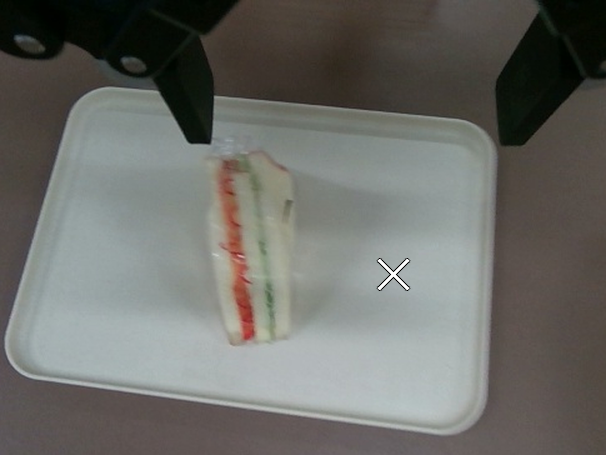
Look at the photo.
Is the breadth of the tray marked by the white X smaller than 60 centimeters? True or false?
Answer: True.
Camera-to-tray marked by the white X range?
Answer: About 39.9 centimeters.
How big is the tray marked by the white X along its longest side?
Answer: About 38.8 centimeters.
